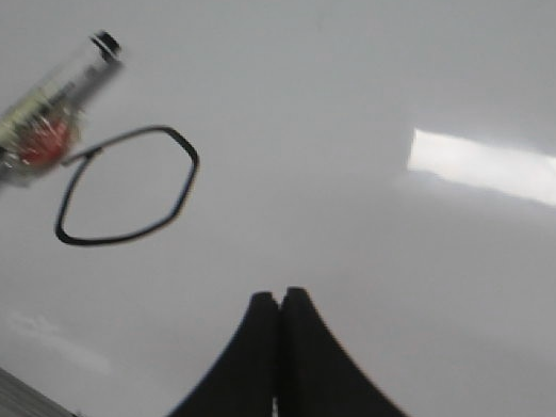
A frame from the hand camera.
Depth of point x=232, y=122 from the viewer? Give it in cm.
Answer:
Roughly 27.5 centimetres.
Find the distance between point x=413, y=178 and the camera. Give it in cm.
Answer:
Roughly 24.4 centimetres.
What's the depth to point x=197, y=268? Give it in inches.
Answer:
Roughly 9.9 inches.
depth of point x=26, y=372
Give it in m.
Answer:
Roughly 0.249 metres.
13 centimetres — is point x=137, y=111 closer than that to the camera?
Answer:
No.
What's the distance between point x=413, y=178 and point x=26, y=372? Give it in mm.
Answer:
Roughly 202 millimetres.
